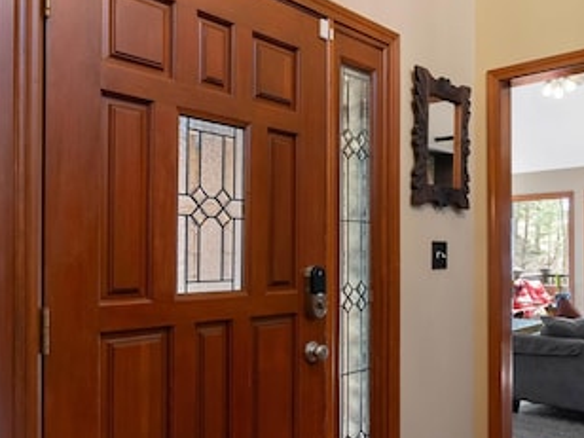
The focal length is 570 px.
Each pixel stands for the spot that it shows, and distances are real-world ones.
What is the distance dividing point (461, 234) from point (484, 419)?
87cm

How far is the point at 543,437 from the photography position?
3.63m

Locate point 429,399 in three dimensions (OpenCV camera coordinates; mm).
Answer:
(579, 756, 2326)

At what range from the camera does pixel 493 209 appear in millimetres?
2588

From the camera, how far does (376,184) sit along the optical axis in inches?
85.2

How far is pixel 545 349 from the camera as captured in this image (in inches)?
156

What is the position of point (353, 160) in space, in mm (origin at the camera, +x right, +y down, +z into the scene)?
(233, -212, 2134)

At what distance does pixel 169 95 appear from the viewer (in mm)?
1521

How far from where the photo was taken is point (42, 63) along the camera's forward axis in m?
1.31

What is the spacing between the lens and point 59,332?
129 centimetres

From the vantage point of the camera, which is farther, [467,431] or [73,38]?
[467,431]

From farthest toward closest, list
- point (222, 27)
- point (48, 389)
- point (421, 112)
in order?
point (421, 112) → point (222, 27) → point (48, 389)

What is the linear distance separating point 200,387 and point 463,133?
166 centimetres

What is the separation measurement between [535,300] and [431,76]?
6.45 meters

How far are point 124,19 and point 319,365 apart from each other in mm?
1159

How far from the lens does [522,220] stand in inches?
340

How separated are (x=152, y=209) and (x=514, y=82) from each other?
6.29ft

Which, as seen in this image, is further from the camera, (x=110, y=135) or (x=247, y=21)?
(x=247, y=21)

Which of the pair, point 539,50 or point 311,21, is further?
point 539,50

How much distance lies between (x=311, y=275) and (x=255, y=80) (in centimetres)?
62

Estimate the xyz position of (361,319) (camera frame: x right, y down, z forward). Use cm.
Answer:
(26, 38, 213)

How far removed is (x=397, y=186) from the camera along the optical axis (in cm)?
221

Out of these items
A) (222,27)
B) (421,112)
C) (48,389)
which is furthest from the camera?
(421,112)
